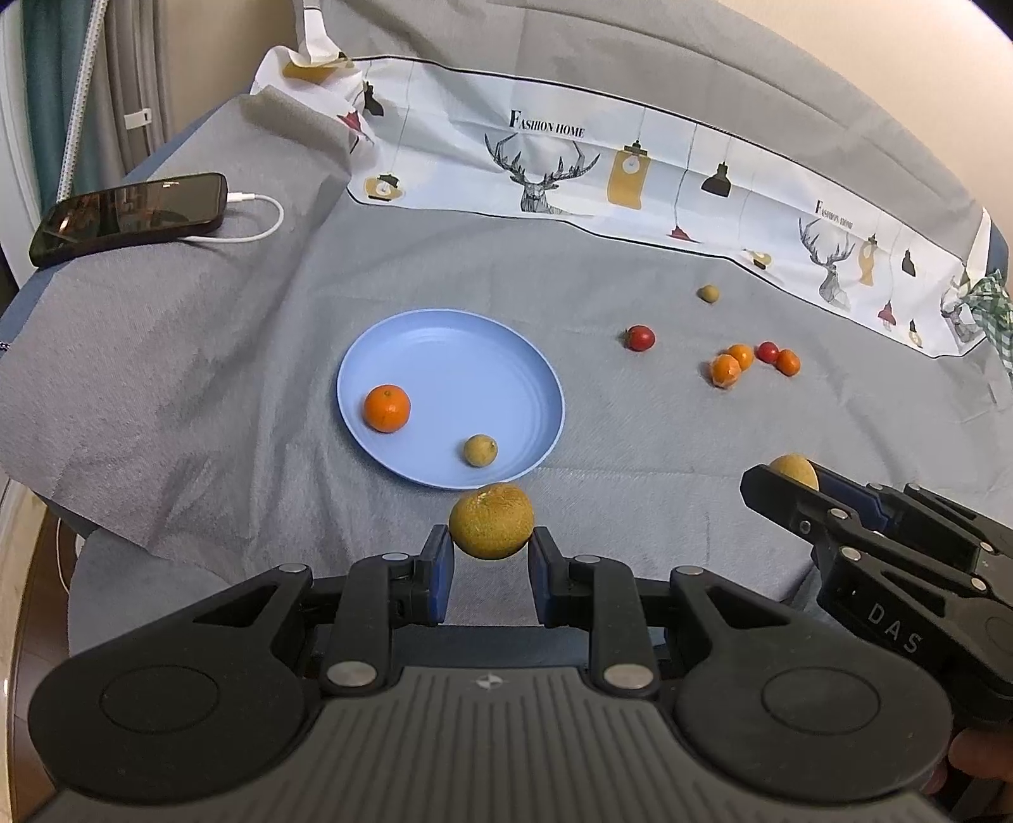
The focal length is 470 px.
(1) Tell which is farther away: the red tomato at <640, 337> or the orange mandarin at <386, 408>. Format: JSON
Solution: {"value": "red tomato"}
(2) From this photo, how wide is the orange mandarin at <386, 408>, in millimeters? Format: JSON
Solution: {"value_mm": 38}
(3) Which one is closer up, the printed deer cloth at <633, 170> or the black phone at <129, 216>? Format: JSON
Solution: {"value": "black phone"}
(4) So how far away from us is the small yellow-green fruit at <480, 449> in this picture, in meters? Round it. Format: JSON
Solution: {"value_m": 0.37}
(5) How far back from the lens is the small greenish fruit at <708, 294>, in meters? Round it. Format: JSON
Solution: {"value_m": 0.61}
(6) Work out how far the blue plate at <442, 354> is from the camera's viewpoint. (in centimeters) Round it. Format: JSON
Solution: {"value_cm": 44}
